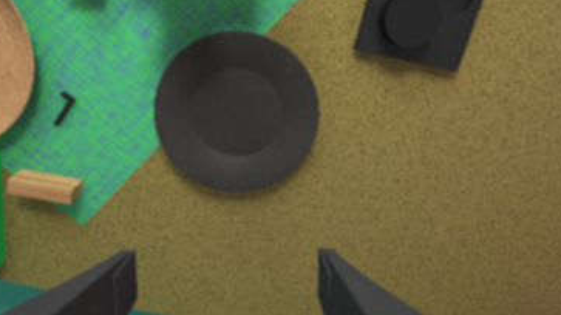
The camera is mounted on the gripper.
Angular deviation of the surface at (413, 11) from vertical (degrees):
90
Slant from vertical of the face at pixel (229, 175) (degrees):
73
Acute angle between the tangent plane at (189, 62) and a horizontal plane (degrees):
16
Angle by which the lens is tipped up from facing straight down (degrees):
21
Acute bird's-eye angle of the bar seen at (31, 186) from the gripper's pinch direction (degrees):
12
